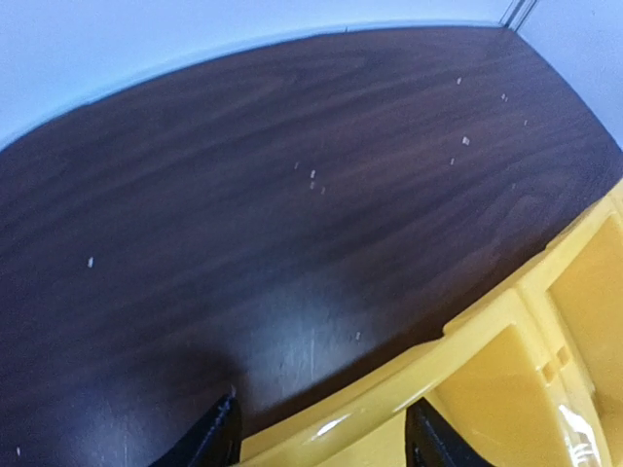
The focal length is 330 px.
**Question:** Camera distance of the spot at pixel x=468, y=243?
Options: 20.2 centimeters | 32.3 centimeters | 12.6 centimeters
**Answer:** 20.2 centimeters

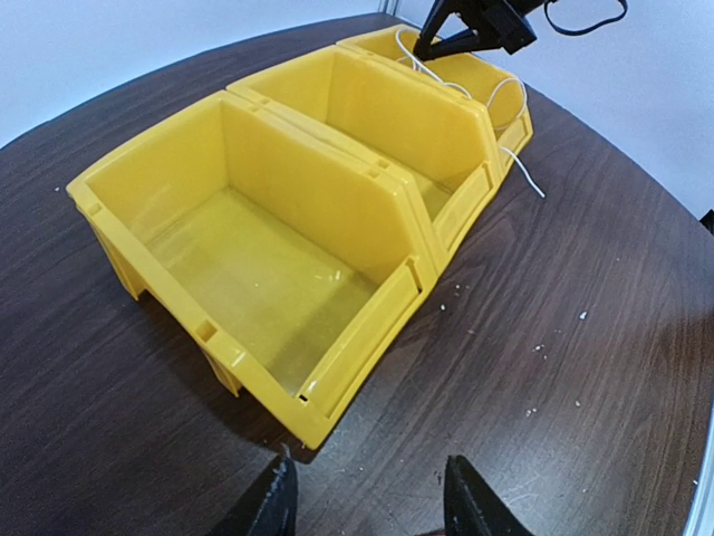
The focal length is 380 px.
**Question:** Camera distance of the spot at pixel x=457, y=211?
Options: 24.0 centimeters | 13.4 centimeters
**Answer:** 24.0 centimeters

